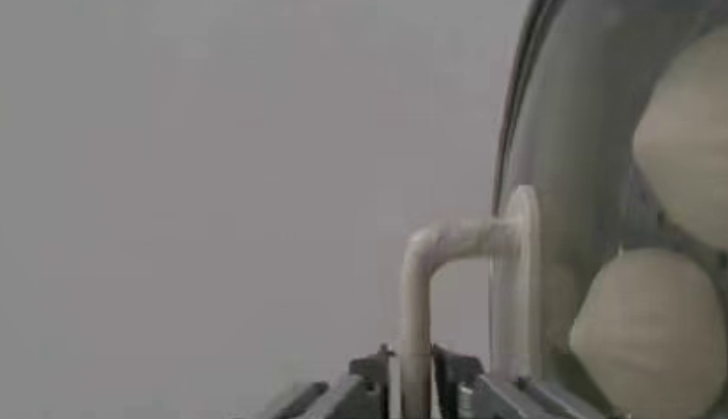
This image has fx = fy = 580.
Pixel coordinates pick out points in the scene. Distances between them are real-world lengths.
How much is the distance from the spot at pixel (55,6) to the spot at pixel (665,391)? -> Around 0.529 m
Any idea how far the spot at pixel (646,271) is from the spot at pixel (145,67)? -> Around 0.425 m
delta depth the spot at pixel (284,254) vs the spot at pixel (646,271)? -> Around 0.246 m
Is the spot at pixel (665,391) further away from the camera than the spot at pixel (450,298)? -> No
